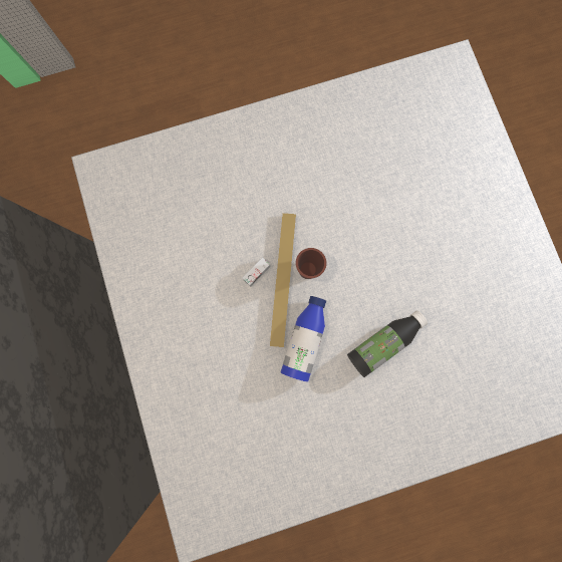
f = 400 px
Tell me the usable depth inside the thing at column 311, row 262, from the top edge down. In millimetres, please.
71
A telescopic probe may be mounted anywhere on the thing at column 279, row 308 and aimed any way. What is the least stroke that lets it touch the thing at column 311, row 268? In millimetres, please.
12
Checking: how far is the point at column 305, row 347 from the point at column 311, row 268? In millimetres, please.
151
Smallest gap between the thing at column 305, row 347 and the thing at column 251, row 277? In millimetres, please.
92
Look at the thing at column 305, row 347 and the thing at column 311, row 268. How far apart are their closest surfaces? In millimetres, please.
30
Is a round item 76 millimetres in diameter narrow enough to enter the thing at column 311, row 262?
no
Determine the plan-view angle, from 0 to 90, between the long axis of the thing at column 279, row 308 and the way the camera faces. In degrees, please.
4
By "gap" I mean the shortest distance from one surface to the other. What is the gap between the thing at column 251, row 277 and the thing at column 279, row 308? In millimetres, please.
13
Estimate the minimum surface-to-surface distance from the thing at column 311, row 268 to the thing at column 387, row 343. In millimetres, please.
141
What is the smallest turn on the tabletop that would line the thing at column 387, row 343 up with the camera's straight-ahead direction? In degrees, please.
54
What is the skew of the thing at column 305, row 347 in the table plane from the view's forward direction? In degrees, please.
16
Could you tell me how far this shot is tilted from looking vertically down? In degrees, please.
7
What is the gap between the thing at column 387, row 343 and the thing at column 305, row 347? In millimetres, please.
51
